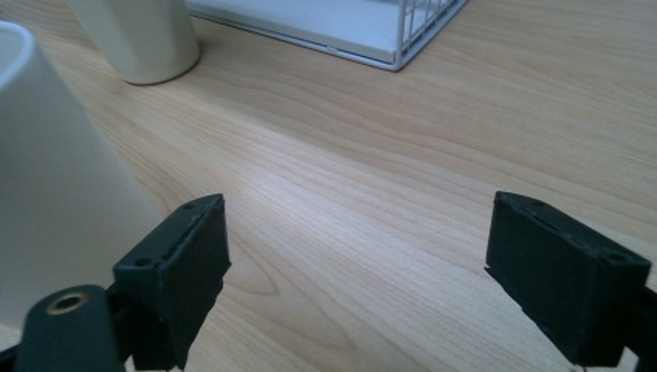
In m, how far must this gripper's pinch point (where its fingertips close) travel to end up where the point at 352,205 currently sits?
0.067

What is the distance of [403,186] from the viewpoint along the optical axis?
18.5 cm

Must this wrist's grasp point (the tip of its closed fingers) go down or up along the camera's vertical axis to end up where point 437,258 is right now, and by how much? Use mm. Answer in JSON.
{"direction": "down", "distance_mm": 27}

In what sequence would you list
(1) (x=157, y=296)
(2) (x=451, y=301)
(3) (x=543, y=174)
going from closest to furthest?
(1) (x=157, y=296) < (2) (x=451, y=301) < (3) (x=543, y=174)

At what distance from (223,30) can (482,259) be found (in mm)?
304

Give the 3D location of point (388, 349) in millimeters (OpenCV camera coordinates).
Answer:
(24, 65, 133)

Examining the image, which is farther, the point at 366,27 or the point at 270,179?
the point at 366,27

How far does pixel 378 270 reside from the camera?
155 mm

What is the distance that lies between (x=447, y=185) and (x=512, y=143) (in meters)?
0.054

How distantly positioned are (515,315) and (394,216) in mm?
67

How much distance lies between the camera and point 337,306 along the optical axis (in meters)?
0.145

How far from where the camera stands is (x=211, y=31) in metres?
0.325

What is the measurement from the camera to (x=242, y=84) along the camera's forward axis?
26.1 cm

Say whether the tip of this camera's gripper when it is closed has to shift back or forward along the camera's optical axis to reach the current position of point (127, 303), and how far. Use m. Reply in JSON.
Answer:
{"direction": "back", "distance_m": 0.049}

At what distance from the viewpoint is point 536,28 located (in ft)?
0.924

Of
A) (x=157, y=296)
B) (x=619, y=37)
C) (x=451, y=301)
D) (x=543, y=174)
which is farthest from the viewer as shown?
(x=619, y=37)

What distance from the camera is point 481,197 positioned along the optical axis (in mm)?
176

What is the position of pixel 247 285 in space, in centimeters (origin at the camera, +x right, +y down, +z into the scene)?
(-3.7, 4.6, 15.4)

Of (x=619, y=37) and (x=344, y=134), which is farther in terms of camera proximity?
(x=619, y=37)

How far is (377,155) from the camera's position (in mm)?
201

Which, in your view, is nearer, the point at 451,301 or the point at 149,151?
the point at 451,301

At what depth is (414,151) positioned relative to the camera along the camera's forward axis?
201 millimetres

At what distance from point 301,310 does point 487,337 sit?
7.6cm

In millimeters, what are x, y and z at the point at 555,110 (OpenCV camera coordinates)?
(147, -48, 215)

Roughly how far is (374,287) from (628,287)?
9.8 centimetres

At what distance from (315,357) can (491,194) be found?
0.394 feet

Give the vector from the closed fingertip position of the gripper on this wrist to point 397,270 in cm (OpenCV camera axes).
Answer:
(2.3, 3.2, 4.2)
